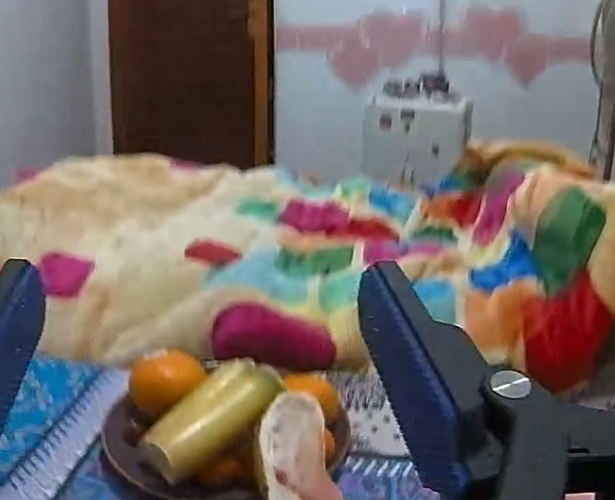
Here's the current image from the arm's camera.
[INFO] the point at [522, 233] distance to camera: 90.5 centimetres.
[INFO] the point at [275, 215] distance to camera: 112.6 centimetres.
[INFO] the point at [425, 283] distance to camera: 81.8 centimetres.
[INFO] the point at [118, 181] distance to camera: 106.0 centimetres.
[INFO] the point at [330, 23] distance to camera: 212.4 centimetres.
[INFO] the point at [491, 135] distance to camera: 220.8 centimetres.
